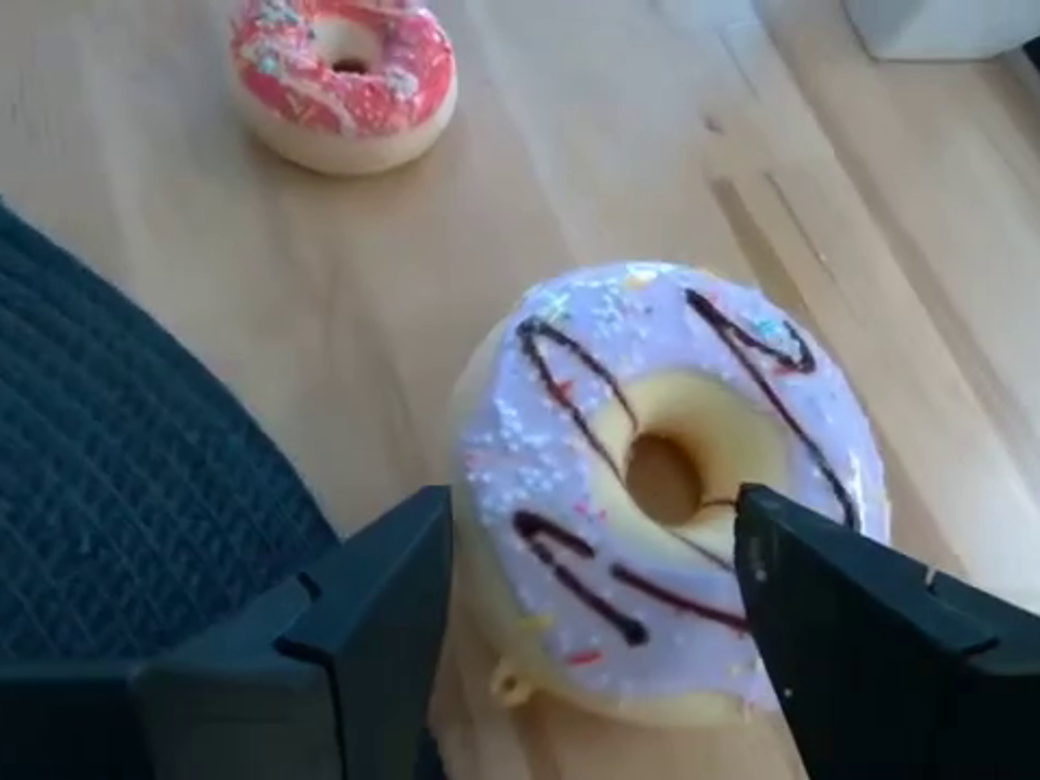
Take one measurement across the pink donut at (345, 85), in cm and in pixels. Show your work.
True size ≈ 4.4 cm
Opposite edges: (235, 86), (456, 86)
Size in pixels = 456 − 235 = 221 px
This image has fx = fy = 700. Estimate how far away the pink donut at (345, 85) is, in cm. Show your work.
Depth = focal length × true size / size in pixels = 700 × 4.4 / 221 = 13.9 cm
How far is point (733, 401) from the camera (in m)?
0.12
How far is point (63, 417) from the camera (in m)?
0.12
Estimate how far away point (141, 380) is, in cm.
12.2
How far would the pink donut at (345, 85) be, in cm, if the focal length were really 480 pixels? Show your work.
Depth = focal length × true size / size in pixels = 480 × 4.4 / 221 = 9.6 cm
